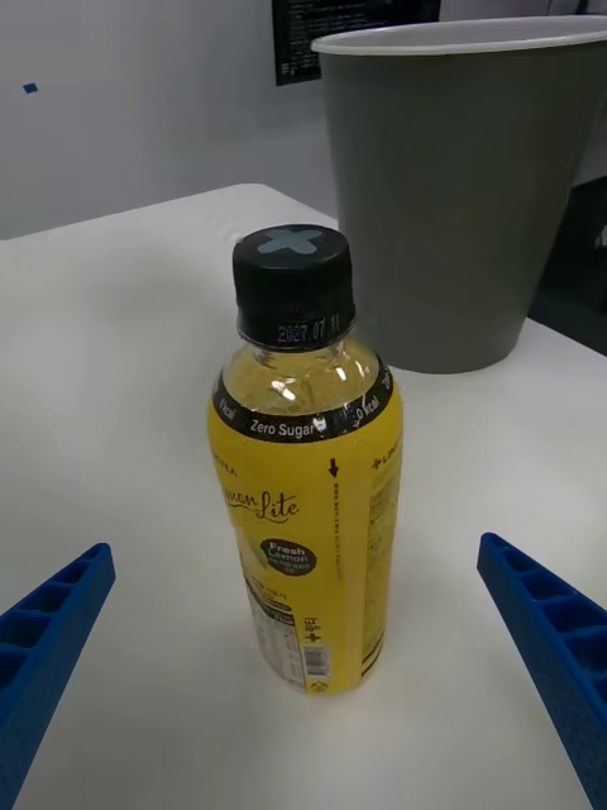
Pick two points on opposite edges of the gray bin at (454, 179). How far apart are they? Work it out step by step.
Physical size ≈ 28.5 cm
Opposite edges: (459, 21), (483, 366)
Size in the image = √((483 − 459)² + (366 − 21)²) = 346 px
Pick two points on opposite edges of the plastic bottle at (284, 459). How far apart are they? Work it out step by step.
Physical size ≈ 5.7 cm
Opposite edges: (214, 459), (400, 459)
Size in the image = 400 − 214 = 186 px
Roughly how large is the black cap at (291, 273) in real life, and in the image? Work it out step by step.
Physical size ≈ 3.3 cm
Opposite edges: (288, 226), (298, 349)
Size in the image = √((298 − 288)² + (349 − 226)²) = 123 px
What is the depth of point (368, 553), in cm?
16.9
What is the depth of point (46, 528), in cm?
31.6
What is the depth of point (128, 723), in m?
0.23
